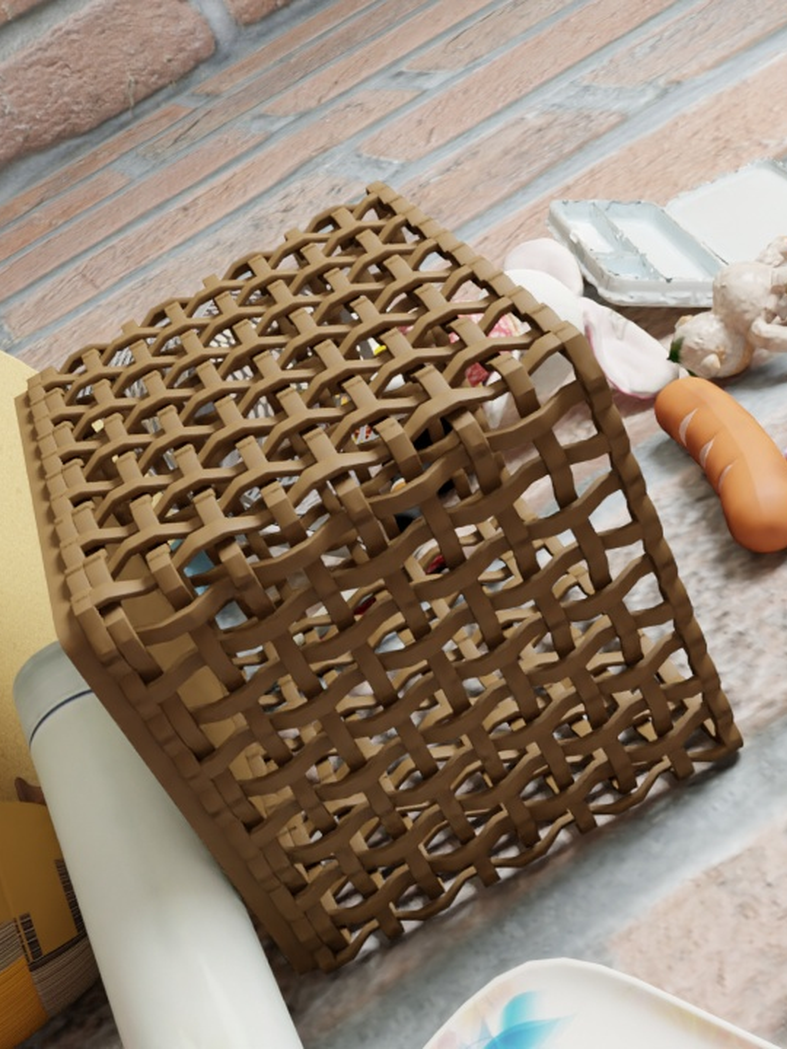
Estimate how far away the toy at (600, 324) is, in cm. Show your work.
Edges: (505, 257), (683, 375)
Physical span ≈ 13.5 cm
Span in the image = √((683 − 505)² + (375 − 257)²) = 214 px
Focal length ≈ 1340 px
Distance from the camera = focal length × physical span / span in the image = 1340 × 13.5 / 214 = 84.5 cm
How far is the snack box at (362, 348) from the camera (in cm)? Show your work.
Edges: (292, 387), (426, 444)
Physical span ≈ 11.0 cm
Span in the image = √((426 − 292)² + (444 − 387)²) = 146 px
Distance from the camera = focal length × physical span / span in the image = 1340 × 11.0 / 146 = 101.0 cm
